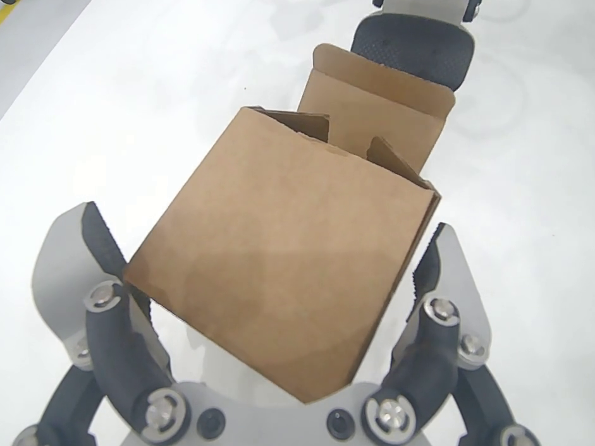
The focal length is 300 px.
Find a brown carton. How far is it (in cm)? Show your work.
Location: (282, 251)
Edges: (218, 139), (405, 266)
Apparent size = √((405 − 218)² + (266 − 139)²) = 226 px
Physical size ≈ 7.8 cm
Distance = focal length × physical size / apparent size = 300 × 7.8 / 226 = 10.4 cm
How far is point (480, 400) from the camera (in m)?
0.07
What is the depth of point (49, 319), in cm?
8.2
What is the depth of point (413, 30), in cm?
14.5
